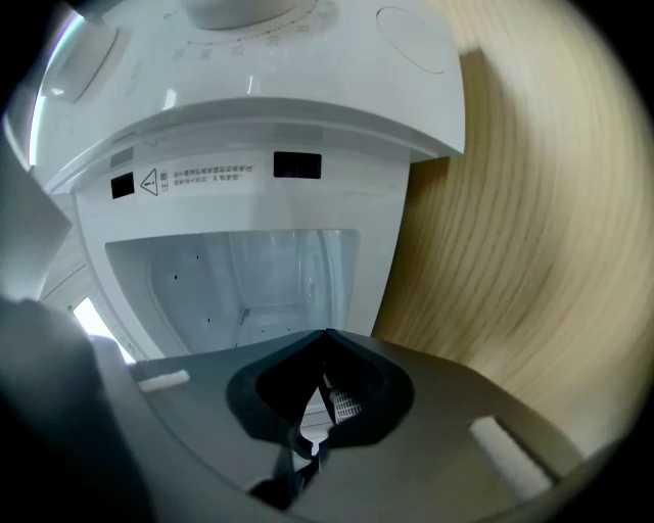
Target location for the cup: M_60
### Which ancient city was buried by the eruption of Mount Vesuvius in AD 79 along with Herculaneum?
Pompeii

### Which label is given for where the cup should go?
The cup should go to M_60.

### Length of the straight line joining the warning label at <204, 177> and pixel <287, 305>? I need it in millimetres. Format: JSON
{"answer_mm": 369}

### How far away does the warning label at <204, 177> sit from the point where this was shot? I need it in millimetres. Format: JSON
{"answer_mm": 54}

### How much more distant than pixel <377, 189> is pixel <292, 290>? I need it in millimetres. Format: JSON
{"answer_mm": 296}

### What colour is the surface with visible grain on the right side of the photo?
It is a light tan, wood-like colour.

### Pixel <411, 230> is it farther from camera than pixel <310, 180>? Format: JSON
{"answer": true}

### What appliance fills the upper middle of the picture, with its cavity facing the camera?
A microwave oven

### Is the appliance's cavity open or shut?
Open

